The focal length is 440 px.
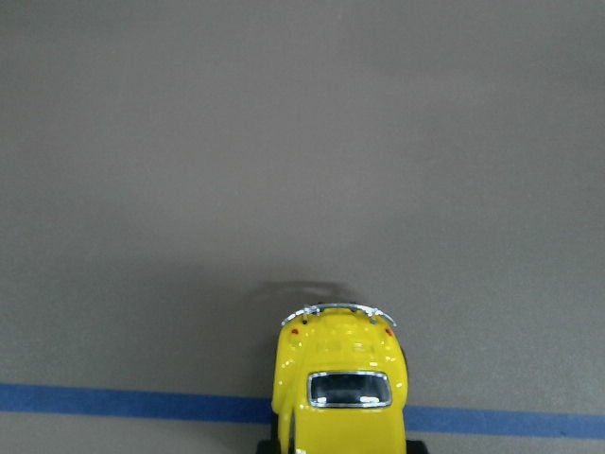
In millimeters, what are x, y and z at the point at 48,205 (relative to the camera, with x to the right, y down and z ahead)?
(-96, -7, 164)

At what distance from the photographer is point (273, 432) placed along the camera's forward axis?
161mm

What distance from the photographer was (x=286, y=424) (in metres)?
0.13

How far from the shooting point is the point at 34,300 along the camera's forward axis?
16.4 centimetres

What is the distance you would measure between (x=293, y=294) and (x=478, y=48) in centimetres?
12.5

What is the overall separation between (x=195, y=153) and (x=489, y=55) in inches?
4.96

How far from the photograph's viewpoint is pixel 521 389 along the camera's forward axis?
17.8cm

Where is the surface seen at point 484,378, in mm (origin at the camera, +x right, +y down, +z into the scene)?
(74, 62, 177)

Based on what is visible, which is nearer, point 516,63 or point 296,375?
point 296,375

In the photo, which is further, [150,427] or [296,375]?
[150,427]

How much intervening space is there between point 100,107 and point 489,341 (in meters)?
0.18

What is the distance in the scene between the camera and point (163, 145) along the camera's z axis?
16.8 centimetres

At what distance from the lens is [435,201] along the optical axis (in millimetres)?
176

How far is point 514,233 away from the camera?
0.586 feet

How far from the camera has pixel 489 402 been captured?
0.580ft

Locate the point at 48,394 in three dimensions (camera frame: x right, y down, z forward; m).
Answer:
(-0.095, 0.064, 0.163)

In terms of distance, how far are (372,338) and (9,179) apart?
0.14m

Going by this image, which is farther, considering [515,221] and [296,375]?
[515,221]

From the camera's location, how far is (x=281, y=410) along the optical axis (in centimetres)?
13.8

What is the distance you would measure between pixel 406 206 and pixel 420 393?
0.07m

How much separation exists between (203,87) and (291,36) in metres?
0.04
